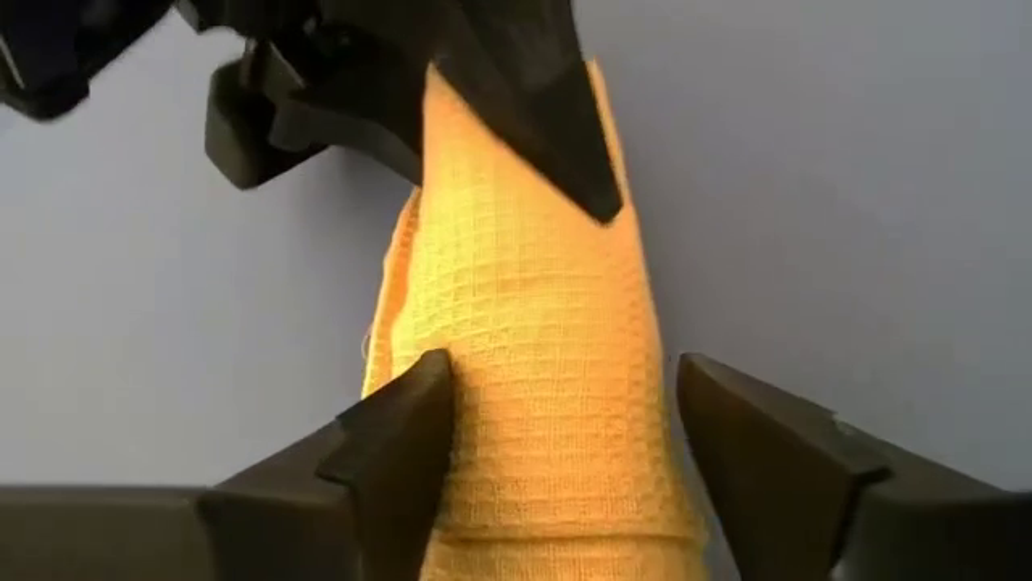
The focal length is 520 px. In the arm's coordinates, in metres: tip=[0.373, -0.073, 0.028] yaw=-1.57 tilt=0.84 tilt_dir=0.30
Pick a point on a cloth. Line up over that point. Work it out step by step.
Cloth: pixel (513, 289)
Spot straight below the gripper: (568, 388)
Gap right in the picture: about -0.008 m
Gap up in the picture: about 0.017 m
Picture right, in the arm's axes = (cos(yaw), sin(yaw)) = (cos(-1.57), sin(-1.57)) = (0.001, -1.000)
Picture up, in the arm's axes = (-sin(yaw), cos(yaw)) = (1.000, 0.001)
Move = gap right * picture right + gap up * picture up = -0.008 * (0.001, -1.000) + 0.017 * (1.000, 0.001) = (0.017, 0.008) m
Goal = tip + move = (0.373, -0.073) + (0.017, 0.008) = (0.390, -0.065) m
Length of the move = sqrt(0.017^2 + 0.008^2) = 0.019 m
Lined up already (within 0.02 m)? 0.019 < 0.02, so yes
